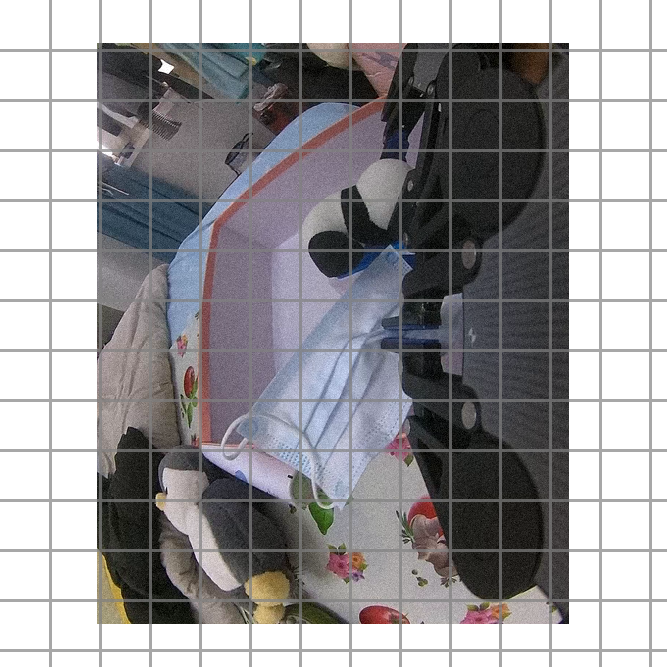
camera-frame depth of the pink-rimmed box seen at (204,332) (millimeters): 295
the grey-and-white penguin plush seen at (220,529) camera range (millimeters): 236
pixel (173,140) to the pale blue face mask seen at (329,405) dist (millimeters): 2250
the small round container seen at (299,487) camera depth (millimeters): 258
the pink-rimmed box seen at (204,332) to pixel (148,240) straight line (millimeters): 2229
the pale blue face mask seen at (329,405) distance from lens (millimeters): 152
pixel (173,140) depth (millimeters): 1405
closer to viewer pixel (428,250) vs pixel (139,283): pixel (428,250)
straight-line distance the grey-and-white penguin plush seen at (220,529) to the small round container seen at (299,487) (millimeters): 112
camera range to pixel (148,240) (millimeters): 1866
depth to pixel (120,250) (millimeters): 1662
